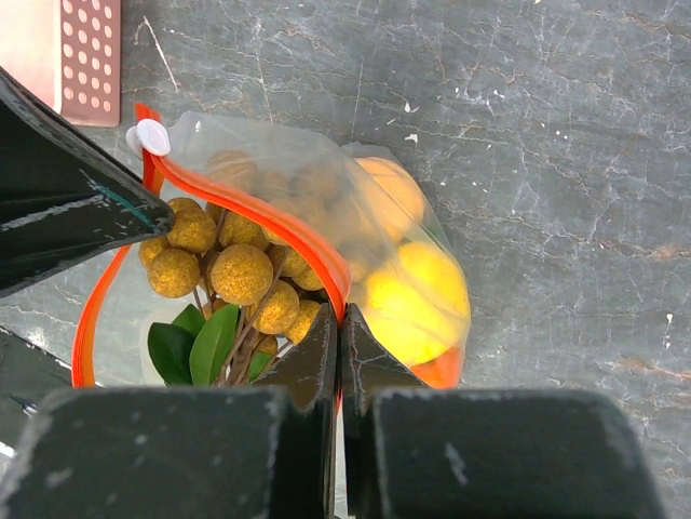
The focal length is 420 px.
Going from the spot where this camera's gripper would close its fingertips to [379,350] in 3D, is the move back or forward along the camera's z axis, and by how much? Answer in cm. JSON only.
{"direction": "back", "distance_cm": 5.0}

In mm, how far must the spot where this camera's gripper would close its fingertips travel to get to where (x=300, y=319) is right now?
70

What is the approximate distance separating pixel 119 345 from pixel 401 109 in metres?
0.346

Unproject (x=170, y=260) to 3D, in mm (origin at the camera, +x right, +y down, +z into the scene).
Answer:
(-76, 0, 181)

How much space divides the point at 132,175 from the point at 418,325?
0.180 meters

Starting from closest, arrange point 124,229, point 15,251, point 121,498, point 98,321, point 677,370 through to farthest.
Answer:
point 121,498, point 15,251, point 124,229, point 677,370, point 98,321

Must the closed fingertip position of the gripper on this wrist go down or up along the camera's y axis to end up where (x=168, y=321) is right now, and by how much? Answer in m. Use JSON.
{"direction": "down", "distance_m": 0.041}

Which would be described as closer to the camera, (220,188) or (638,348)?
(220,188)

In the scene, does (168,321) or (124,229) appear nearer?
(124,229)

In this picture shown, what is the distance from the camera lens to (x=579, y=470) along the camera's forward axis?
3.0cm

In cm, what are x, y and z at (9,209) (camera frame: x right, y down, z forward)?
(-10.3, -1.6, 12.8)

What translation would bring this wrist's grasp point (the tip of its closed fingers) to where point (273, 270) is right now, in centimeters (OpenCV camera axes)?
(-3.1, -1.2, 4.7)

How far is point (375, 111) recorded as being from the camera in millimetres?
355

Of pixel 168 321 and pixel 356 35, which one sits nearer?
pixel 356 35

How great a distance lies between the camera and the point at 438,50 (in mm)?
343

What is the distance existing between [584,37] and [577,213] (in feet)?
0.457

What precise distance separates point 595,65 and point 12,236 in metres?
0.395

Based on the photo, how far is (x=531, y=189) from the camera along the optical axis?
0.352 m

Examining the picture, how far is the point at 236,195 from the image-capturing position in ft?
0.508

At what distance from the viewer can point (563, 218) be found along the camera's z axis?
35.4 centimetres

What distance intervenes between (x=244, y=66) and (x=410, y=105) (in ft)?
0.480

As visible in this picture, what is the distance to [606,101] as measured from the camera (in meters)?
0.337

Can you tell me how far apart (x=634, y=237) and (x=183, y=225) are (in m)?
0.355

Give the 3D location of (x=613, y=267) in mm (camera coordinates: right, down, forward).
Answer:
(228, 6, 355)

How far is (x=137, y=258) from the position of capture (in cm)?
39.5

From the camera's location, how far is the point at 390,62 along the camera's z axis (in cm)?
34.8

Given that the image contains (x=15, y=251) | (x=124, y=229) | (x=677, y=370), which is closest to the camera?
(x=15, y=251)
